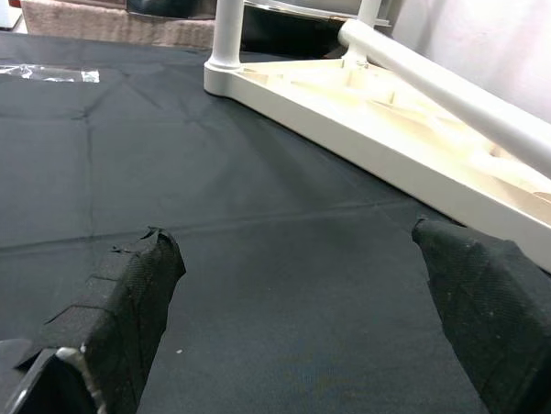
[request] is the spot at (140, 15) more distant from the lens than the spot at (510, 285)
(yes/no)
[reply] Yes
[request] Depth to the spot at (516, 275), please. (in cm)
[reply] It's 7cm away.
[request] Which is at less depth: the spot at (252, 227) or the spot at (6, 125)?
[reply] I'd say the spot at (252, 227).
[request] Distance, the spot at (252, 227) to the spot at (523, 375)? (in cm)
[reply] That's roughly 23cm.
